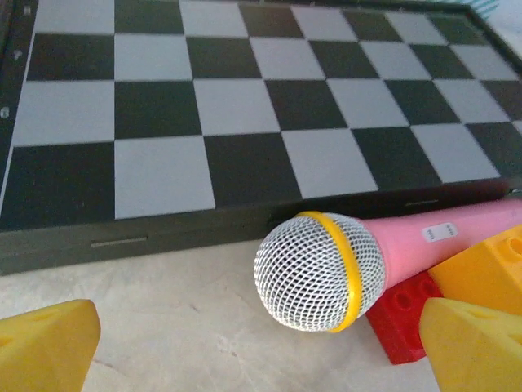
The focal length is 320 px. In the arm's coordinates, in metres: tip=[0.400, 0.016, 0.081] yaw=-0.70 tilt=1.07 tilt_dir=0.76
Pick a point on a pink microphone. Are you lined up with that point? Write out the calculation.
Pink microphone: at (359, 265)
Spot straight below the gripper: (231, 354)
Gap right in the image ≈ 0.043 m
Gap up in the image ≈ 0.024 m
Image right, in the arm's axes = (cos(yaw), sin(yaw)) = (cos(-0.70), sin(-0.70)) = (0.765, -0.644)
Image up, in the arm's axes = (-sin(yaw), cos(yaw)) = (0.644, 0.765)
Move = gap right × image right + gap up × image up = 0.043 × (0.765, -0.644) + 0.024 × (0.644, 0.765) = (0.048, -0.009) m
Target = tip + move = (0.400, 0.016) + (0.048, -0.009) = (0.448, 0.007) m
Distance to move = √(0.048² + (-0.009)²) = 0.049 m
Lined up (within 0.02 m)? 0.049 ≥ 0.02, so no
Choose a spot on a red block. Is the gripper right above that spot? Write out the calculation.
Red block: at (404, 323)
Spot straight below the gripper: (231, 354)
Gap right in the image ≈ 0.077 m
Gap up in the image ≈ 0.011 m
Image right, in the arm's axes = (cos(yaw), sin(yaw)) = (cos(-0.70), sin(-0.70)) = (0.765, -0.644)
Image up, in the arm's axes = (-sin(yaw), cos(yaw)) = (0.644, 0.765)
Move = gap right × image right + gap up × image up = 0.077 × (0.765, -0.644) + 0.011 × (0.644, 0.765) = (0.066, -0.041) m
Target = tip + move = (0.400, 0.016) + (0.066, -0.041) = (0.466, -0.025) m
Distance to move = √(0.066² + (-0.041)²) = 0.078 m
Lined up (within 0.02 m)? 0.078 ≥ 0.02, so no
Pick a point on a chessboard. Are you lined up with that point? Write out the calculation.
Chessboard: at (246, 107)
Spot straight below the gripper: (231, 354)
Gap right in the image ≈ -0.002 m
Gap up in the image ≈ 0.111 m
Image right, in the arm's axes = (cos(yaw), sin(yaw)) = (cos(-0.70), sin(-0.70)) = (0.765, -0.644)
Image up, in the arm's axes = (-sin(yaw), cos(yaw)) = (0.644, 0.765)
Move = gap right × image right + gap up × image up = -0.002 × (0.765, -0.644) + 0.111 × (0.644, 0.765) = (0.070, 0.086) m
Target = tip + move = (0.400, 0.016) + (0.070, 0.086) = (0.470, 0.102) m
Distance to move = √(0.070² + 0.086²) = 0.111 m
Lined up (within 0.02 m)? 0.111 ≥ 0.02, so no
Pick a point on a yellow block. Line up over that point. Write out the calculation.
Yellow block: at (485, 261)
Spot straight below the gripper: (231, 354)
Gap right in the image ≈ 0.097 m
Gap up in the image ≈ 0.027 m
Image right, in the arm's axes = (cos(yaw), sin(yaw)) = (cos(-0.70), sin(-0.70)) = (0.765, -0.644)
Image up, in the arm's axes = (-sin(yaw), cos(yaw)) = (0.644, 0.765)
Move = gap right × image right + gap up × image up = 0.097 × (0.765, -0.644) + 0.027 × (0.644, 0.765) = (0.092, -0.042) m
Target = tip + move = (0.400, 0.016) + (0.092, -0.042) = (0.492, -0.026) m
Distance to move = √(0.092² + (-0.042)²) = 0.101 m
Lined up before the move (within 0.02 m)? 0.101 ≥ 0.02, so no
